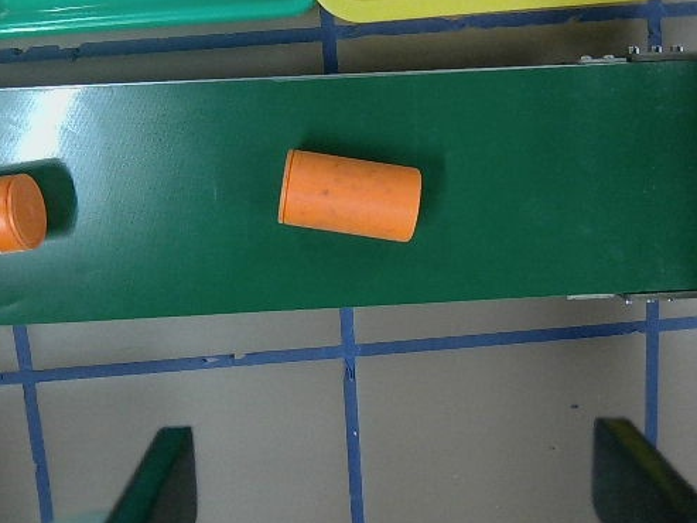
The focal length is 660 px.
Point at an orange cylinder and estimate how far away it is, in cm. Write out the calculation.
Pixel: (340, 194)
Edges: (283, 186), (419, 206)
Span in the image = sqrt((419 - 283)^2 + (206 - 186)^2) = 137 px
True span ≈ 8.1 cm
Distance = focal length * true span / span in the image = 660 * 8.1 / 137 = 39.0 cm
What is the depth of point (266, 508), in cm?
52.8
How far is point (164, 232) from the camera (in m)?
0.416
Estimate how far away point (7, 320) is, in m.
0.422
